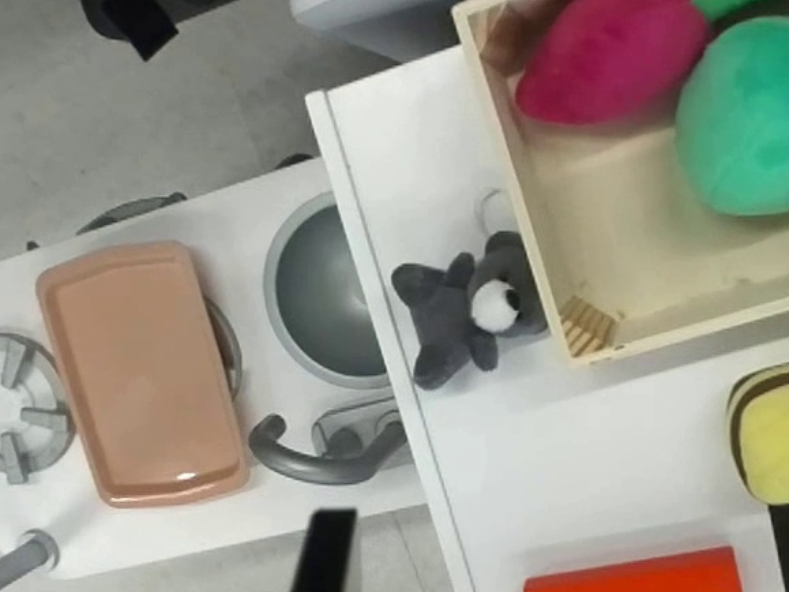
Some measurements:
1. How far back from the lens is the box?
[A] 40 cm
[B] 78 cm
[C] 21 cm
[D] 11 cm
[A] 40 cm
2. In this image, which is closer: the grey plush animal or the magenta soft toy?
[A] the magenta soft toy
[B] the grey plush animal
[A] the magenta soft toy
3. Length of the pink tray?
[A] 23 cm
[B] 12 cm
[A] 23 cm
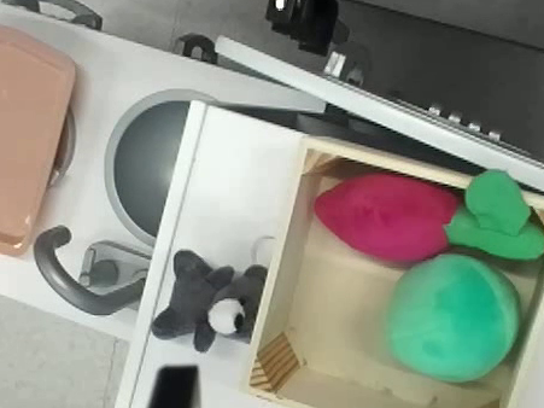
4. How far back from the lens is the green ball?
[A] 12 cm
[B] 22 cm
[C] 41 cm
[C] 41 cm
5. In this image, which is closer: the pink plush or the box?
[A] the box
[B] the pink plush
[B] the pink plush
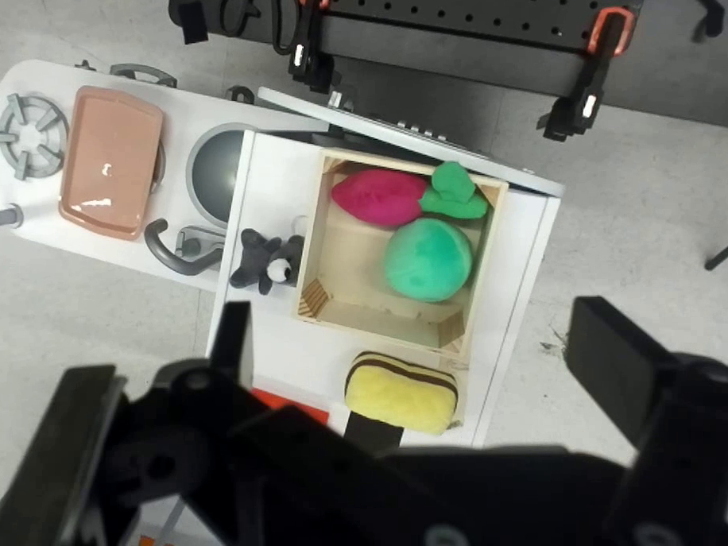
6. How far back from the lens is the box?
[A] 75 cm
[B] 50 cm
[B] 50 cm
